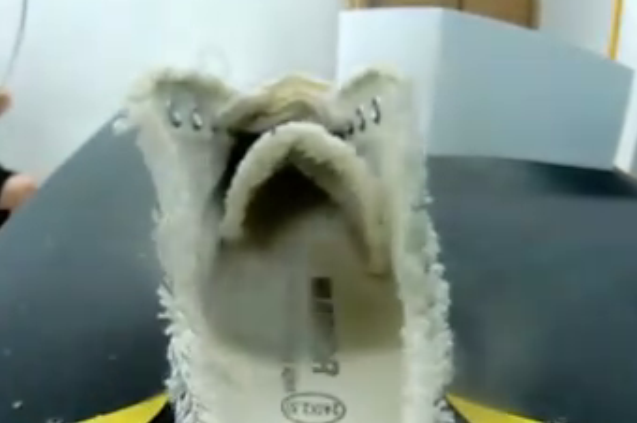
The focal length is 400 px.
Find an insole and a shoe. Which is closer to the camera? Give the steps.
Insole: at (311, 380), depth ~ 11.1 cm
Shoe: at (293, 289), depth ~ 13.6 cm
Depths: 11.1 < 13.6
Closer to the camera: insole
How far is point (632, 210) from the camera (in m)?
0.29
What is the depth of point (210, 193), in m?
0.14
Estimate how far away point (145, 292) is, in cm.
18.0
